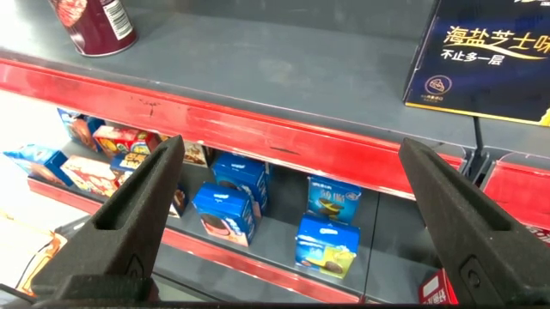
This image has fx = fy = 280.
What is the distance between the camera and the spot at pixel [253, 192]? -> about 21.8 inches
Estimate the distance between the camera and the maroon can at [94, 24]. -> about 10.8 inches
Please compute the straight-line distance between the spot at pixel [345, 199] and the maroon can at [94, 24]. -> about 17.7 inches
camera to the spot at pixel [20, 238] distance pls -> about 37.2 inches
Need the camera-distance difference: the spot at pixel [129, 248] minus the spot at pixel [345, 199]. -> about -17.6 inches
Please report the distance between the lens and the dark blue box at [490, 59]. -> about 7.2 inches
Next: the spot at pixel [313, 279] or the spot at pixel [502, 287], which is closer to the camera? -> the spot at pixel [502, 287]
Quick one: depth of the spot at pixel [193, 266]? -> about 30.6 inches
